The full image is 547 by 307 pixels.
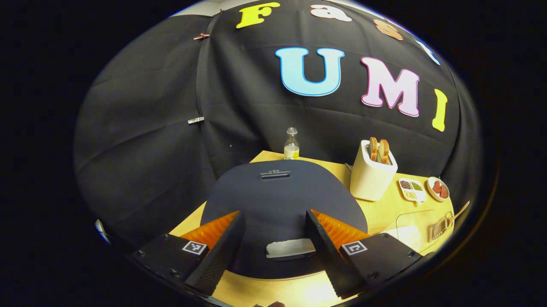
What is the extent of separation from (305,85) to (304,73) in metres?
0.075

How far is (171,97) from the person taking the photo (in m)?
0.505

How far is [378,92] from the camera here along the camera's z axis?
0.425m

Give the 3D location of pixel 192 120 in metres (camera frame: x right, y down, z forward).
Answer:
(-0.495, -0.248, 0.673)

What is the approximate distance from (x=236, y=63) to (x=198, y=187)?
90.3 centimetres

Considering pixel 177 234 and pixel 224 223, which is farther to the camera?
pixel 177 234

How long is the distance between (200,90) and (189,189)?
0.722m

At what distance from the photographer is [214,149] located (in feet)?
2.691

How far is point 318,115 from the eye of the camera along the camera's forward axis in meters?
0.587

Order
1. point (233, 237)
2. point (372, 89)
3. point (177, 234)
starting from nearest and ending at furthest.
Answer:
point (233, 237), point (177, 234), point (372, 89)

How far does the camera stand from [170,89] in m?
0.480

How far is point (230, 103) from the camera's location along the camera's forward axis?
68.9 cm

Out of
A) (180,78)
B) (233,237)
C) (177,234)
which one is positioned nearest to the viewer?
(233,237)

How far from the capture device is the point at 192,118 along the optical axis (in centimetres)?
68.1

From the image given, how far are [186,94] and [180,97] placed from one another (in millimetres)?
50

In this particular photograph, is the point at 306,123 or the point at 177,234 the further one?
the point at 306,123

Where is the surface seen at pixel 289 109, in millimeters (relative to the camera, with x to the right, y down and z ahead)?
(62, -257, 620)

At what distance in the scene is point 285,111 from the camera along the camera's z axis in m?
0.627

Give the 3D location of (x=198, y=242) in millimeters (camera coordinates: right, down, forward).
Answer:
(-60, 77, 73)

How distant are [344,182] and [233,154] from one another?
67.8 cm

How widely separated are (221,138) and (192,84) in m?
0.452

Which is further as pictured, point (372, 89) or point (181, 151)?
point (181, 151)

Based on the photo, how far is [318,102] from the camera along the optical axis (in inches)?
21.99
